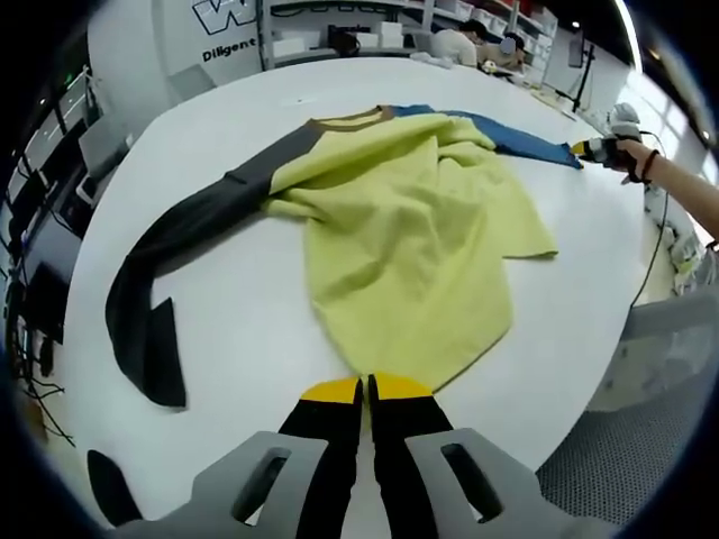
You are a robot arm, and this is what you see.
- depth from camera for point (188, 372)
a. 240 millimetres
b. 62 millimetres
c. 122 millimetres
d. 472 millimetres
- c. 122 millimetres
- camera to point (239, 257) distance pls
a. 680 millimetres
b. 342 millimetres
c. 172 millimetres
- c. 172 millimetres
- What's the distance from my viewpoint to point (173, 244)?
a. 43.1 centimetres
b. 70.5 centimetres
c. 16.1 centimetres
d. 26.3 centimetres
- c. 16.1 centimetres
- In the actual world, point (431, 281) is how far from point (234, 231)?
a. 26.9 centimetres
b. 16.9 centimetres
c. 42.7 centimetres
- b. 16.9 centimetres
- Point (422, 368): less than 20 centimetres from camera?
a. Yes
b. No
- a. Yes
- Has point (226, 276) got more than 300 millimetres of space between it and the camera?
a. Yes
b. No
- b. No
